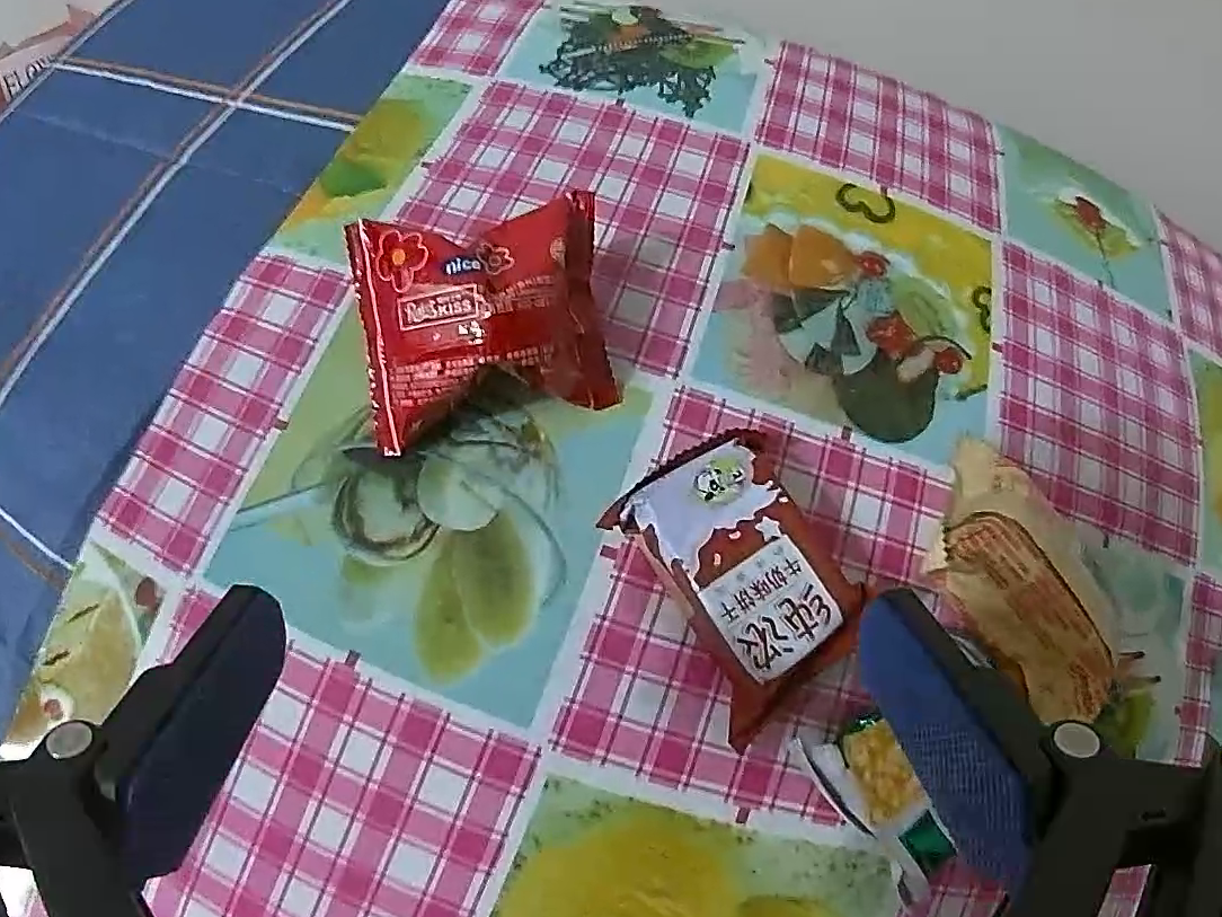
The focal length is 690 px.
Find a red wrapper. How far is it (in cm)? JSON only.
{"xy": [448, 310], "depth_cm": 19.2}
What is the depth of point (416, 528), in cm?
20.6
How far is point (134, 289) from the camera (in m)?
0.24
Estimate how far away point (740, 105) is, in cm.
28.7
